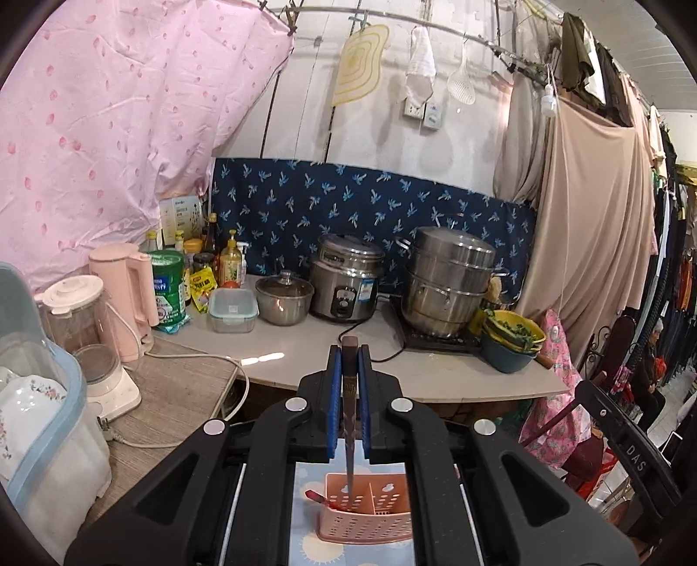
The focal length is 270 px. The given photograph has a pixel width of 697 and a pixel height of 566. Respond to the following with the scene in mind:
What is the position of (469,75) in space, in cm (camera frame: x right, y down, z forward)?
(58.8, -101.7, 92.1)

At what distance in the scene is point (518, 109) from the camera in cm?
88.4

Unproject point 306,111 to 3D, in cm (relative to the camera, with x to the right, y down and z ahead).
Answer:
(-18.6, -73.8, 98.0)

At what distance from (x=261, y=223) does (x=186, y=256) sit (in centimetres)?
36.9

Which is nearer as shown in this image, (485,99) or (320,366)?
(320,366)

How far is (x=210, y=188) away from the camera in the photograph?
982 millimetres

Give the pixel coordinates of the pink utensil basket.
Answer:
(366, 518)

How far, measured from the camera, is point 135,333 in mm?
442

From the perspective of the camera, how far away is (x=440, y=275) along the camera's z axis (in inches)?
29.54

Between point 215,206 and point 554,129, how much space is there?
1550 millimetres

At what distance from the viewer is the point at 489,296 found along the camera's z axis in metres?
0.90

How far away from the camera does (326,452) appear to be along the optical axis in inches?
2.47

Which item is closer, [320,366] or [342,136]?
[320,366]

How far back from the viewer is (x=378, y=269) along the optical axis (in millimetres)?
883

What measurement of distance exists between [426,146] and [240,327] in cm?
103.8

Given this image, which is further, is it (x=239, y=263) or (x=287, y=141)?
(x=287, y=141)

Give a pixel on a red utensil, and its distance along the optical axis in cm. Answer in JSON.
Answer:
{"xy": [320, 500], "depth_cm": 19.8}

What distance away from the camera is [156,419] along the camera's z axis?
0.34 meters

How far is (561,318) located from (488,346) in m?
0.69
